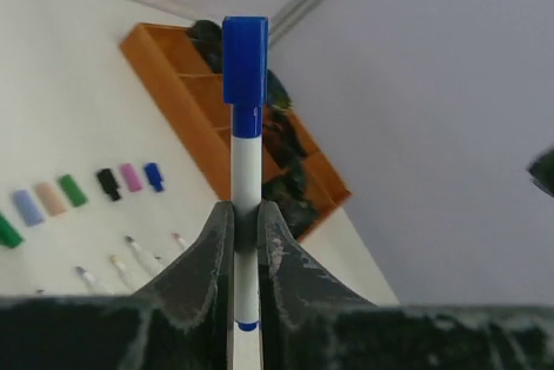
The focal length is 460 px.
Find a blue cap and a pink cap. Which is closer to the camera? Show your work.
Blue cap: at (245, 34), depth ≈ 12.3 cm
Pink cap: at (127, 171), depth ≈ 48.0 cm
Depths: 12.3 < 48.0
Answer: blue cap
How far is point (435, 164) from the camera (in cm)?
80.8
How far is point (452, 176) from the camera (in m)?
0.794
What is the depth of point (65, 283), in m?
0.362
